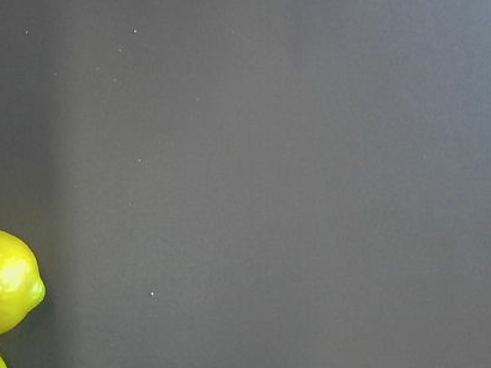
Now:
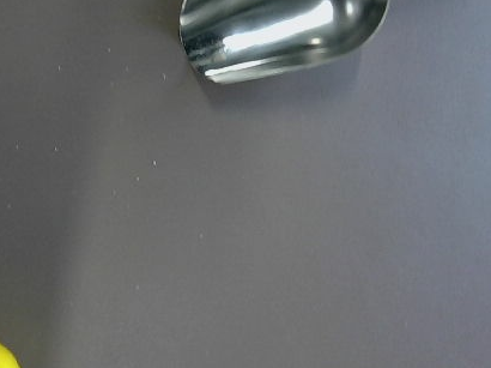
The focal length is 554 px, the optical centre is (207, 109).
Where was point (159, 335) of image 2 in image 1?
[169, 204]
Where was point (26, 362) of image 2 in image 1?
[41, 248]
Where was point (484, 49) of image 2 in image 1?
out of view
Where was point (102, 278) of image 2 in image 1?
[101, 157]
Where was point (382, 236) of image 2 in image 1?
[391, 73]
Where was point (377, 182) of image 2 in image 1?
[380, 16]
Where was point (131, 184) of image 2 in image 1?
[113, 56]
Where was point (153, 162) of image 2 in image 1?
[133, 30]
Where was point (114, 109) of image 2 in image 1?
out of view
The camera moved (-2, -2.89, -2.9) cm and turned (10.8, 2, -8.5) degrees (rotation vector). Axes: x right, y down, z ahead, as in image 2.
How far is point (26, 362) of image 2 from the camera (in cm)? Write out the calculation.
In image 1: (41, 248)
Lens distortion: small
Without the rotation = (41, 248) rotated by (-10.8, -2, 8.5) degrees = (-20, 338)
Shift in x = -20 - 26 = -46 px
Pixels from centre = -20 - 207 = -227 px
Depth = (focal length * move right - pixels from centre * move ahead) / shift = (554 * (-2) - (-227) * (-2.9)) / (-46) = (-1108 - 658.3) / (-46) = -1766.3 / (-46) = 38.4 cm
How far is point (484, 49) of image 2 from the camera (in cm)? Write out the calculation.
In image 1: out of view, so can't triangulate
Estimated depth ~ 42.8 cm
